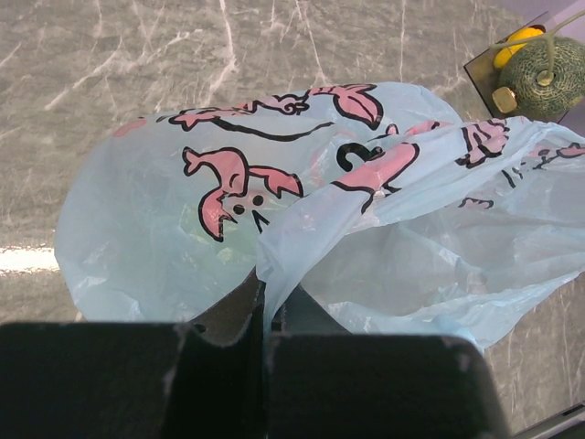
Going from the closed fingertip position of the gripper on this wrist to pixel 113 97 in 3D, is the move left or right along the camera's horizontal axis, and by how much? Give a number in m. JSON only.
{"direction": "left", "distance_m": 0.148}

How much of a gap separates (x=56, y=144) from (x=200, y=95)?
0.133 meters

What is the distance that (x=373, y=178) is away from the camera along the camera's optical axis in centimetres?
12.4

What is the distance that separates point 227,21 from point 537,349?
1.937ft

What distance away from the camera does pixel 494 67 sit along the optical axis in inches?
23.96

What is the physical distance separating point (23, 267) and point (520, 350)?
1.894 ft

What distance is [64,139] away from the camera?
0.282m

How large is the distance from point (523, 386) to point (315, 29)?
538 mm

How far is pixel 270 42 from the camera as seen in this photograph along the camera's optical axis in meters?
0.399

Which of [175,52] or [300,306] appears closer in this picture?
[300,306]

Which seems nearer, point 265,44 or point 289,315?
point 289,315

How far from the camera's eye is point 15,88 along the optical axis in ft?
0.898

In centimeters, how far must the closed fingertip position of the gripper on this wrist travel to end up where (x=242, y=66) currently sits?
29.4

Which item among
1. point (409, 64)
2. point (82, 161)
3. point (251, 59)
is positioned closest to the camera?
point (82, 161)

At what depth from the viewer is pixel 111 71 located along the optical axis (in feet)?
1.018

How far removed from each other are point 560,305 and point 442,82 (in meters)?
0.395

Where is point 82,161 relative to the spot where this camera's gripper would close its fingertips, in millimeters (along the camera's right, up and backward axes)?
(-161, 66, -135)

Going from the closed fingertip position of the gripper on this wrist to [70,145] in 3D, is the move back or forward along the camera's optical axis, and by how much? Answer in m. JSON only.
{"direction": "forward", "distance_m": 0.134}

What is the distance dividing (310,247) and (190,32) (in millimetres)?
331

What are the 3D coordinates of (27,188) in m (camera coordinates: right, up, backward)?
(-0.196, 0.025, -0.263)

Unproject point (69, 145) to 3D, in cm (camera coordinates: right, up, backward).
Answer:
(-17.7, 6.1, -28.3)

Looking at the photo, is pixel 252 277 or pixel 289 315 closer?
pixel 289 315

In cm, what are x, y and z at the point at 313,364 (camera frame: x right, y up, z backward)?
(0.2, -1.3, -3.2)

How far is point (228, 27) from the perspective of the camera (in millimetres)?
377

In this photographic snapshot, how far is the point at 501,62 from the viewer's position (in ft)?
1.939

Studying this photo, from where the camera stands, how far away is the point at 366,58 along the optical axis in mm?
468

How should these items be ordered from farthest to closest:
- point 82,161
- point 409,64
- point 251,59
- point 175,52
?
point 409,64 > point 251,59 > point 175,52 > point 82,161
